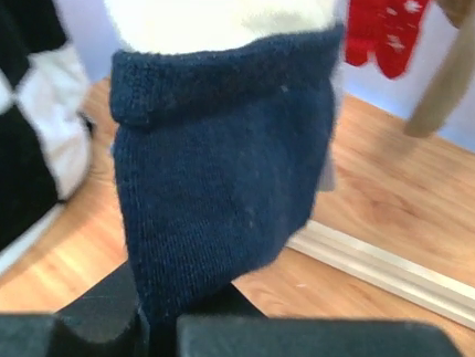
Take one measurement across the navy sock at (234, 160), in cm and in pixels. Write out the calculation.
True span ~ 4.2 cm
Edges: (222, 50), (247, 271)
Span in the image = sqrt((247 - 222)**2 + (271 - 50)**2) = 222 px
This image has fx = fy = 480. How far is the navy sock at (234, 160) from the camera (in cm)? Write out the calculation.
Depth = focal length * true span / span in the image = 480 * 4.2 / 222 = 9.1 cm
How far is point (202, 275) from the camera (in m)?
0.085
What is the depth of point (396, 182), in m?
0.552
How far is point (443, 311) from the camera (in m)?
0.435
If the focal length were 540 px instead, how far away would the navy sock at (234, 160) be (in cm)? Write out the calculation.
Depth = focal length * true span / span in the image = 540 * 4.2 / 222 = 10.2 cm
